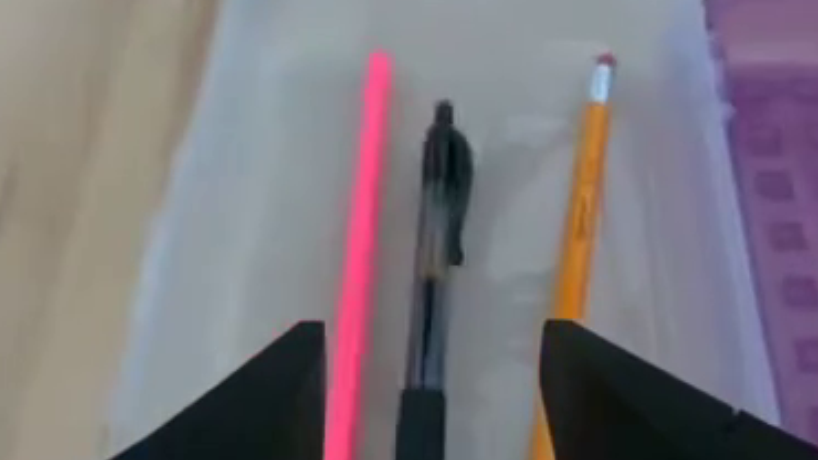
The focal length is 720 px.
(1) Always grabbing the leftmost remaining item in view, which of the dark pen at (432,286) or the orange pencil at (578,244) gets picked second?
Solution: The orange pencil
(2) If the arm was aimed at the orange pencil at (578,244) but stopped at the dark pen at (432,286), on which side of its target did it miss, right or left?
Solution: Left
